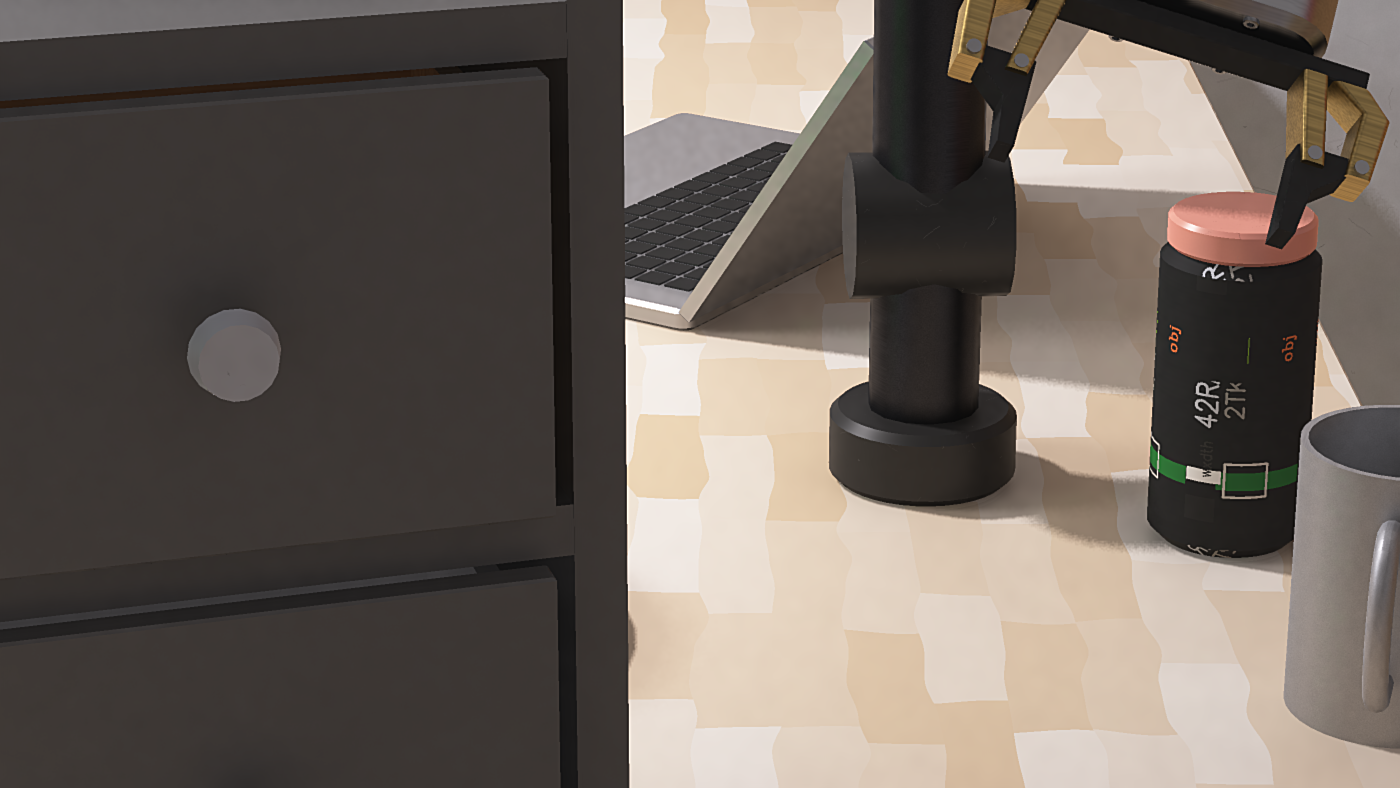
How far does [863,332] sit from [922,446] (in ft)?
0.804

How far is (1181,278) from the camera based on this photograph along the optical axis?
1466 millimetres

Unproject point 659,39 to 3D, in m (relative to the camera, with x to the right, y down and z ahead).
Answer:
(-0.028, -0.246, 2.350)

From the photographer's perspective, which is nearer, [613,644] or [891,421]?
[613,644]

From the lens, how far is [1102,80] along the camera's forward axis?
2250 mm

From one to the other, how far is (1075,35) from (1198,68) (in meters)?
0.662

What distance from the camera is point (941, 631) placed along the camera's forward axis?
4.692ft

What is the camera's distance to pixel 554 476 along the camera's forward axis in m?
1.066

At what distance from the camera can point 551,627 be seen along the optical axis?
108.4cm

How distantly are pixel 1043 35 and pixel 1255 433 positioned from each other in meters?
0.488

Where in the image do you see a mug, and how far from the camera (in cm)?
[1347, 578], 131.2 cm

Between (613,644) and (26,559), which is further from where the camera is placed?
(613,644)

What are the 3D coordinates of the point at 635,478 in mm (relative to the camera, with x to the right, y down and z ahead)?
(-30, 40, 1591)

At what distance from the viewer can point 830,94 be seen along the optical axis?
168.6cm

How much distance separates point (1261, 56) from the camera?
1035mm

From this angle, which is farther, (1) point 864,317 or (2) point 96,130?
(1) point 864,317

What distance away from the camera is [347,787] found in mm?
1082

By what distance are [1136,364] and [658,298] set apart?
0.840 ft
